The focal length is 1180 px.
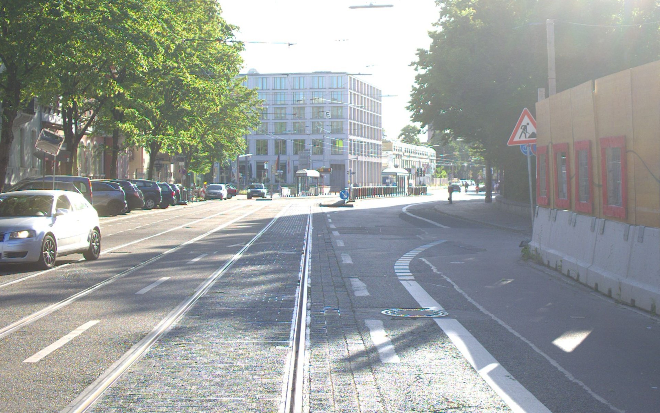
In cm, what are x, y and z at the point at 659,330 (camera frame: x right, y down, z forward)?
(342, 132, 1216)

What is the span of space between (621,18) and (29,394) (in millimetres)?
32203

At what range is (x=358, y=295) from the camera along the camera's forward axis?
1507 centimetres

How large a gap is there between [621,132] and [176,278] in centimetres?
679

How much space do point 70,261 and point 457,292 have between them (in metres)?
8.38

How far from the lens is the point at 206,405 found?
7.85 m

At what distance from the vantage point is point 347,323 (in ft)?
40.1

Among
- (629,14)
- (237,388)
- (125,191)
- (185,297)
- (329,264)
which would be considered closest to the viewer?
(237,388)

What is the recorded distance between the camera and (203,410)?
25.0 feet

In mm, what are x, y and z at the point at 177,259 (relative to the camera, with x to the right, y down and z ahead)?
(-2769, 1047, 21648)

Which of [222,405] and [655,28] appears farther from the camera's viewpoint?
[655,28]

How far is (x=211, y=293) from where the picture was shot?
15.7 m

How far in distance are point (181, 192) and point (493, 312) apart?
58546 mm

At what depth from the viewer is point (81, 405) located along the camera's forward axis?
7893mm

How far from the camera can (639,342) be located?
11234 millimetres

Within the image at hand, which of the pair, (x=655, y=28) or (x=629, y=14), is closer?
(x=655, y=28)

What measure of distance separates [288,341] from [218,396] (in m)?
2.79

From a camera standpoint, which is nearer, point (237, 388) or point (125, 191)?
point (237, 388)

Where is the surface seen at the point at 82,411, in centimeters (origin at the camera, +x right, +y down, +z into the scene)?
(-159, 134, 764)

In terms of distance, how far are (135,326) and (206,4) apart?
4046cm

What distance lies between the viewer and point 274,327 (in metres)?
11.9

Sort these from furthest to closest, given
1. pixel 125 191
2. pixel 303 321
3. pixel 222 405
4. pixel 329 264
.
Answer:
pixel 125 191
pixel 329 264
pixel 303 321
pixel 222 405

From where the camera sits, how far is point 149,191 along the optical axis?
6058 cm
